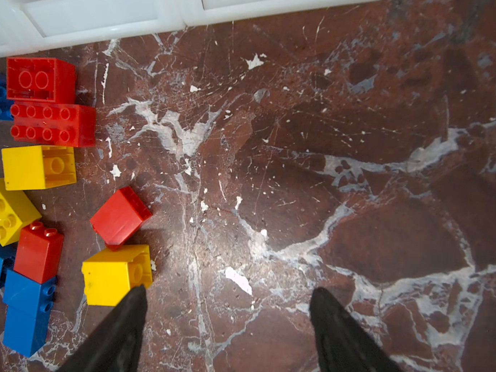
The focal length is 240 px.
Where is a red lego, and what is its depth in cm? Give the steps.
Pixel: (40, 80)
Edges: (7, 79), (75, 81)
Size in the image = sqrt((75 - 7)^2 + (81 - 79)^2) = 68 px
Physical size ≈ 5.4 cm
Depth = focal length * physical size / size in the image = 240 * 5.4 / 68 = 19.1 cm
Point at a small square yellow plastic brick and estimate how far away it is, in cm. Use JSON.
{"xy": [7, 212], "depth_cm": 21.3}
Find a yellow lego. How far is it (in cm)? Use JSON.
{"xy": [117, 270], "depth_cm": 18.0}
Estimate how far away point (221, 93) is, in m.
0.188
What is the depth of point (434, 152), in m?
0.161
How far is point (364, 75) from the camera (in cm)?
16.7
